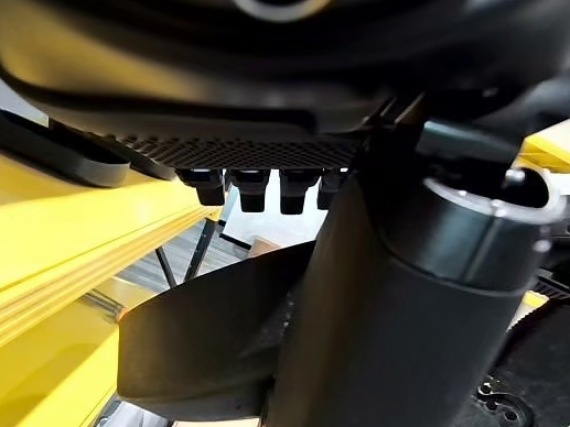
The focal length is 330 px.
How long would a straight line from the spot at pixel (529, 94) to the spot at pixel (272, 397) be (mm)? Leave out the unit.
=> 89
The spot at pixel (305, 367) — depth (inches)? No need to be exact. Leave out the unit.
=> 3
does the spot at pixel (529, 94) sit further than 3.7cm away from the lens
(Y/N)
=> Y
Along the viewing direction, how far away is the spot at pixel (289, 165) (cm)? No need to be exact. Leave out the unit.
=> 8
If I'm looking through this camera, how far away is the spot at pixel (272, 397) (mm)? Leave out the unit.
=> 89
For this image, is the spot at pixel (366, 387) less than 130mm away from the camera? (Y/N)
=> Y
